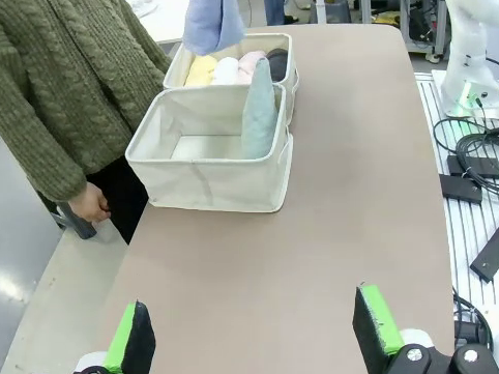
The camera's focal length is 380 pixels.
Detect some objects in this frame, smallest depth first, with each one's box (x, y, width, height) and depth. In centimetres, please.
light blue towel: [241, 58, 36, 102], 67.4 cm
white fabric storage bin: [125, 84, 167, 128], 84.9 cm
dark gray rolled towel: [267, 49, 21, 33], 85.2 cm
white fabric storage bin: [164, 33, 135, 91], 87.2 cm
white rolled towel: [211, 57, 28, 28], 87.9 cm
pink rolled towel: [236, 51, 30, 33], 90.7 cm
yellow rolled towel: [184, 56, 33, 30], 92.9 cm

